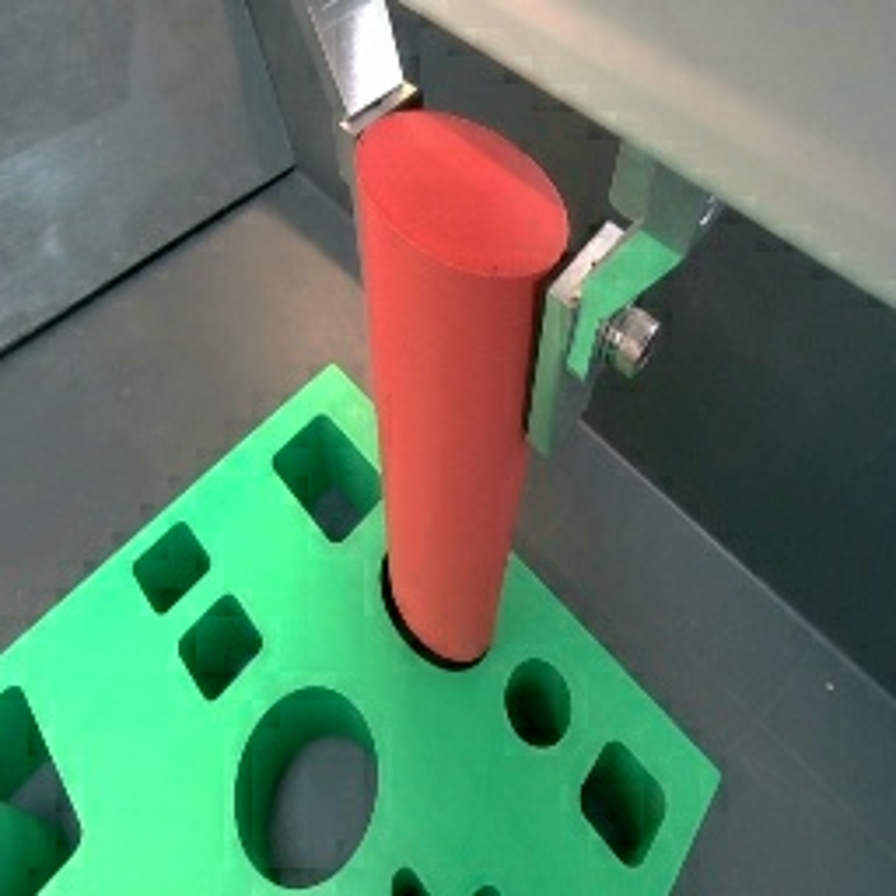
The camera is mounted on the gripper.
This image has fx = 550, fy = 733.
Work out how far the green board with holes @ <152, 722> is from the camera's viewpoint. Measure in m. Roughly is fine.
0.21
